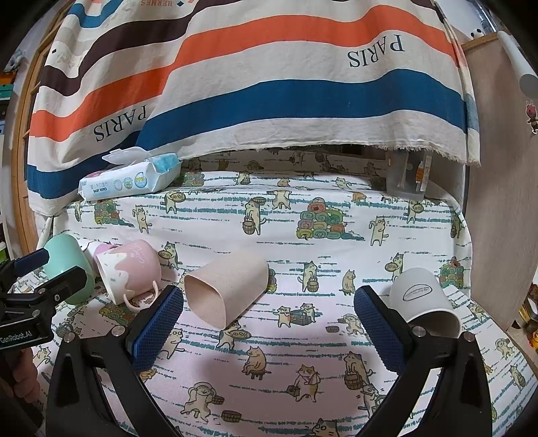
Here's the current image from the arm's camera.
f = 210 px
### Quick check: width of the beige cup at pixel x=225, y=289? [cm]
The real-world width of the beige cup at pixel x=225, y=289 is close to 7.6 cm.

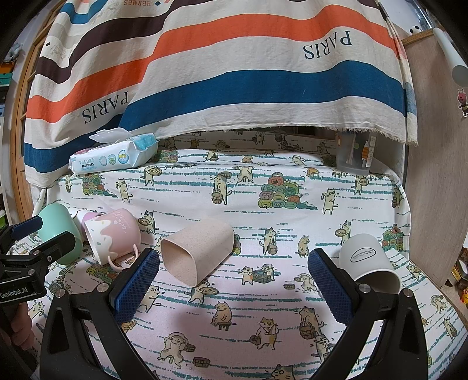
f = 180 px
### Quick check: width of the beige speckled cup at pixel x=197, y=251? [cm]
The real-world width of the beige speckled cup at pixel x=197, y=251 is close to 7.6 cm.

